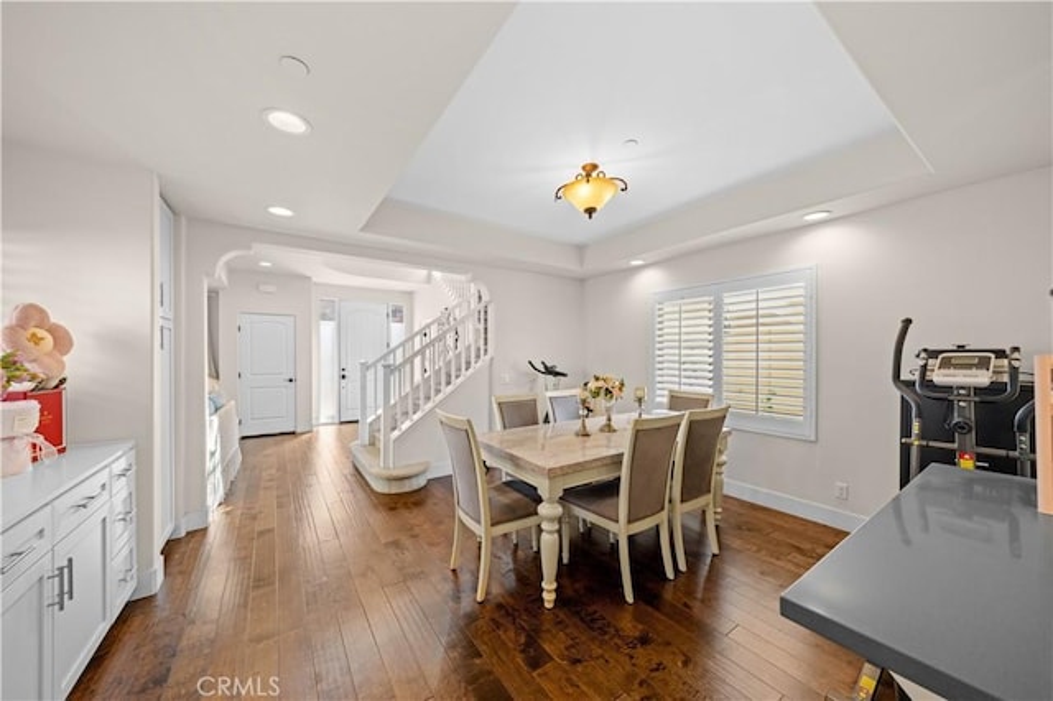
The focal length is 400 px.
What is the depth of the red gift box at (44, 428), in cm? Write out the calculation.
Endpoints: (35, 389), (35, 461)
Real size ≈ 33.7 cm
Size in the image = 461 - 389 = 72 px
Distance = focal length · real size / size in the image = 400 · 33.7 / 72 = 187.2 cm
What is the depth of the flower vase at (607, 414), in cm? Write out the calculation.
Endpoints: (607, 400), (607, 432)
Real size ≈ 24.6 cm
Size in the image = 432 - 400 = 32 px
Distance = focal length · real size / size in the image = 400 · 24.6 / 32 = 307.5 cm
